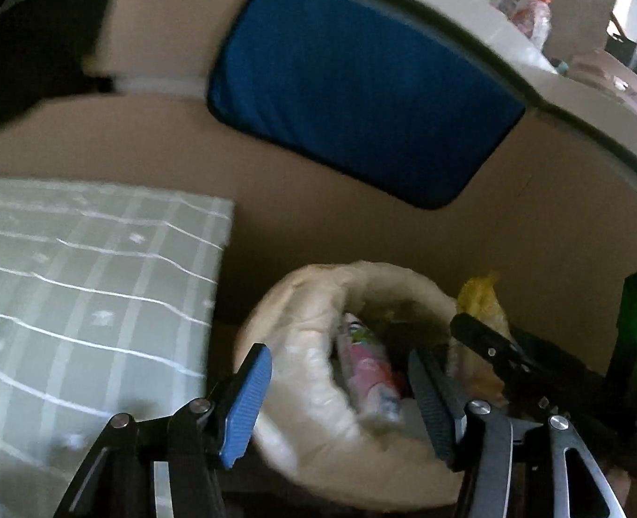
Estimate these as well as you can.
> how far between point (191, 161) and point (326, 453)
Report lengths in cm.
~32.3 centimetres
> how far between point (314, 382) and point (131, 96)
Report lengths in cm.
~34.5 centimetres
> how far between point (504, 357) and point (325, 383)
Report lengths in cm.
~11.6 centimetres
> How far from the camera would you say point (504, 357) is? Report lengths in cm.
~13.2 centimetres
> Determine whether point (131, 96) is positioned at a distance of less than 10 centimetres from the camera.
no
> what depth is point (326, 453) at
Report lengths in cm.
~14.8 centimetres
